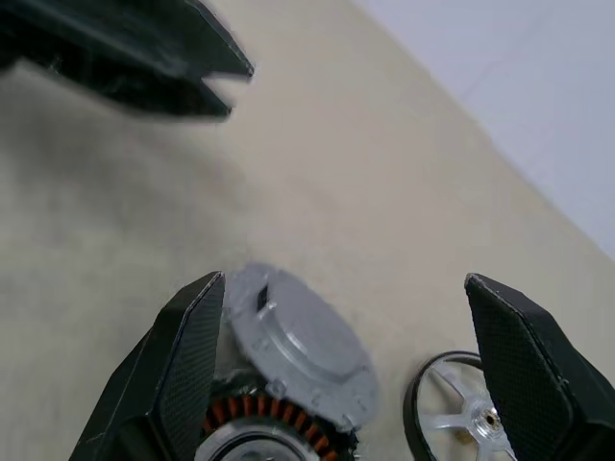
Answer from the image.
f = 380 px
A straight line from the surface at 194,362 to the surface at 183,289 would be 2 cm long.
From the lens, the surface at 566,411 is about 6 cm away.
From the lens, the surface at 183,289 is about 9 cm away.
